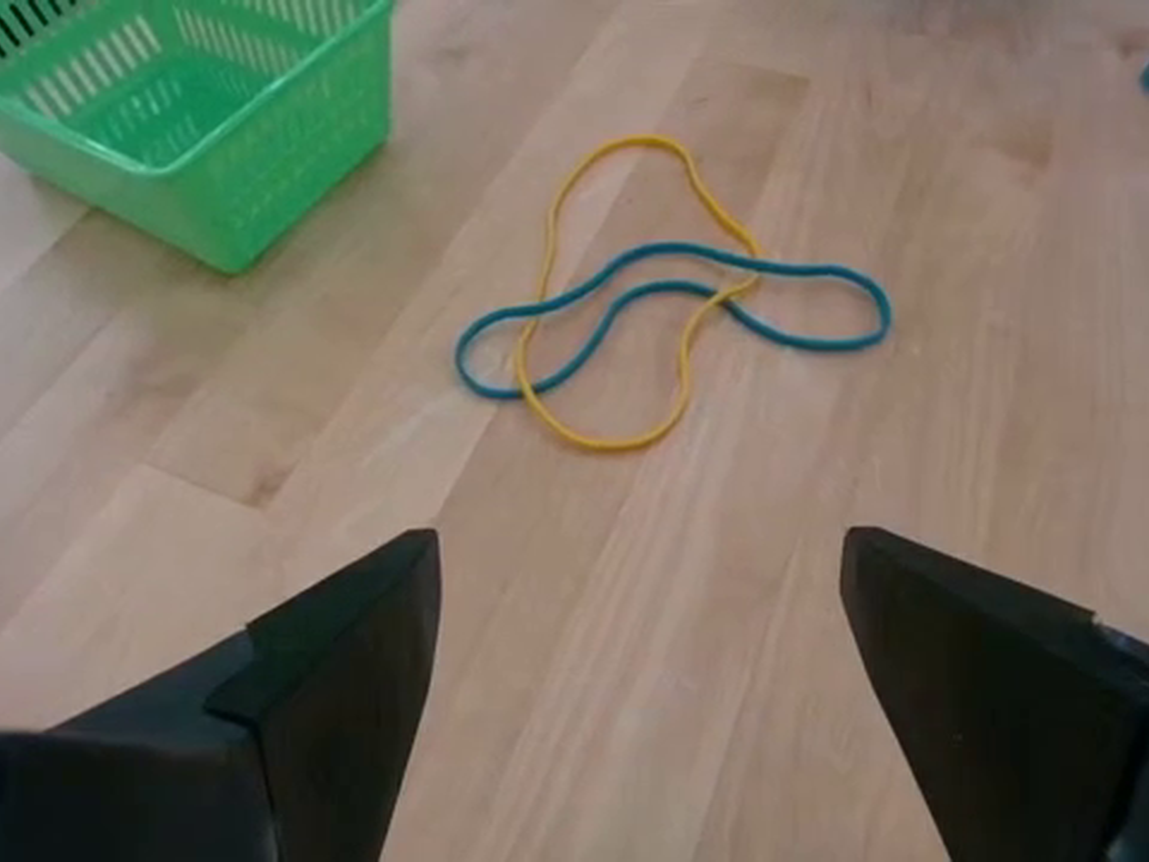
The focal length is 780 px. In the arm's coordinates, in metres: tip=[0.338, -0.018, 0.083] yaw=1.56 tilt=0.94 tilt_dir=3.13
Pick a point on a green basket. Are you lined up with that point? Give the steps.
Green basket: at (195, 108)
Spot straight below the gripper: (613, 733)
Gap right in the image ~ -0.168 m
Gap up in the image ~ 0.253 m
Image right, in the arm's axes = (cos(yaw), sin(yaw)) = (cos(1.56), sin(1.56)) = (0.011, 1.000)
Image up, in the arm's axes = (-sin(yaw), cos(yaw)) = (-1.000, 0.011)
Move = gap right * image right + gap up * image up = -0.168 * (0.011, 1.000) + 0.253 * (-1.000, 0.011) = (-0.255, -0.165) m
Goal = tip + move = (0.338, -0.018) + (-0.255, -0.165) = (0.083, -0.183) m
Length of the move = sqrt((-0.255)**2 + (-0.165)**2) = 0.304 m
Lined up (within 0.02 m)? 0.304 >= 0.02, so no
